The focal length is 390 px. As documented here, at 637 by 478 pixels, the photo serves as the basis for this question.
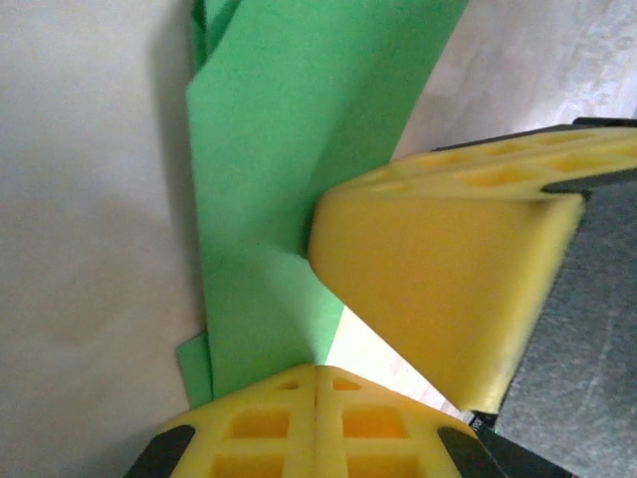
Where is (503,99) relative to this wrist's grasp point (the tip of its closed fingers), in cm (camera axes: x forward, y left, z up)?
(2.9, -6.0, 7.9)

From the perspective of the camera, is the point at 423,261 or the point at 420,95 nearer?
the point at 423,261

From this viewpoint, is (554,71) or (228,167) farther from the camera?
(554,71)

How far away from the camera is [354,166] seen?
7.4cm

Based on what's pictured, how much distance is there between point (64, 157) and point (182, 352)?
1.35 inches

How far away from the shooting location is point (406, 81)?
0.243 ft

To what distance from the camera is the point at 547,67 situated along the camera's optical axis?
14.4 cm

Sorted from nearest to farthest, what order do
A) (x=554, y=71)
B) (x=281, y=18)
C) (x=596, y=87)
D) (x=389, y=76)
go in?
(x=281, y=18) → (x=389, y=76) → (x=554, y=71) → (x=596, y=87)

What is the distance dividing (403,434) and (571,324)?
3.3 centimetres

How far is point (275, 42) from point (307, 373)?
6.4 cm

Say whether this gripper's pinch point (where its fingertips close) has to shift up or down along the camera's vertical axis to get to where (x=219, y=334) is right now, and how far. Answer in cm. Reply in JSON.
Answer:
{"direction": "up", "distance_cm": 1.9}

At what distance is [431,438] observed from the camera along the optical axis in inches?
2.40

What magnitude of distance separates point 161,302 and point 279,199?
2.3cm

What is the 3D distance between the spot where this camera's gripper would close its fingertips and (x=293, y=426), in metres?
0.030

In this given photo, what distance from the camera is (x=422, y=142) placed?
95 millimetres

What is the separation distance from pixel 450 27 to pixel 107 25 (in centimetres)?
6.4

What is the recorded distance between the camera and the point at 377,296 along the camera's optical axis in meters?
0.062

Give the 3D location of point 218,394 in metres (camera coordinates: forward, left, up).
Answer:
(0.071, 0.017, -0.028)

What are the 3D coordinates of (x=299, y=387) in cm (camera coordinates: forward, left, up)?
(7.8, 0.3, -2.9)

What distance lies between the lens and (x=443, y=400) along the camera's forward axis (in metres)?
0.219

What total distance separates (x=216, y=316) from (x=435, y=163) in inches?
1.99

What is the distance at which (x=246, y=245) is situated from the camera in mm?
62

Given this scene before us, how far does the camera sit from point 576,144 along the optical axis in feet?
0.236

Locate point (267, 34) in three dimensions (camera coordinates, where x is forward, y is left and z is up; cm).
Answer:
(4.9, 0.6, 2.6)

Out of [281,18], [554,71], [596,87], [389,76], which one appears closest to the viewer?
[281,18]

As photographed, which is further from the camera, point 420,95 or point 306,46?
point 420,95

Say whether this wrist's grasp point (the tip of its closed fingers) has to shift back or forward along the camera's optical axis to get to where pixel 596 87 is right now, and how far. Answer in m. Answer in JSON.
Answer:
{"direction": "forward", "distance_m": 0.125}
